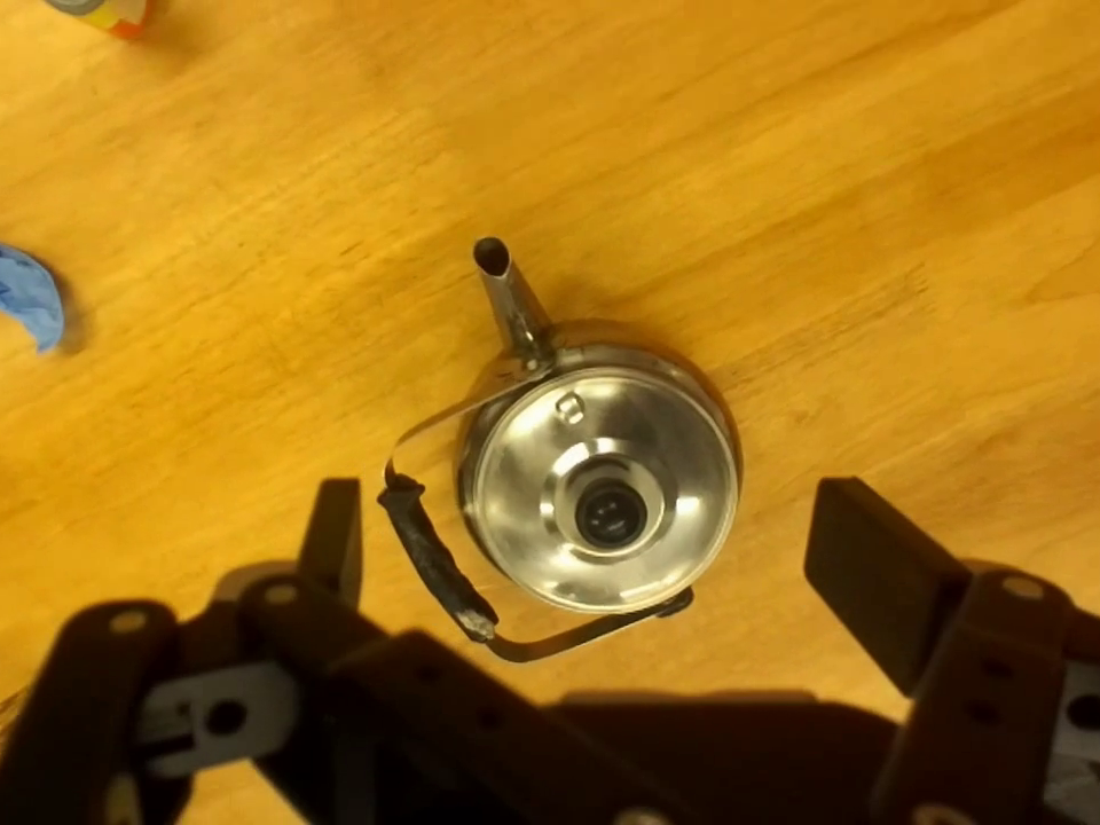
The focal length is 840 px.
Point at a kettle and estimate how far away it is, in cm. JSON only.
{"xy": [589, 437], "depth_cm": 29.6}
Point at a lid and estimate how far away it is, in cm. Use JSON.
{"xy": [599, 508], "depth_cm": 28.8}
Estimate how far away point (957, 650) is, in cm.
9.6
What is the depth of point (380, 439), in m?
0.387
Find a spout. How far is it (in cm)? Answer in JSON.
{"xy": [523, 322], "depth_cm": 31.0}
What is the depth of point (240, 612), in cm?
11.1
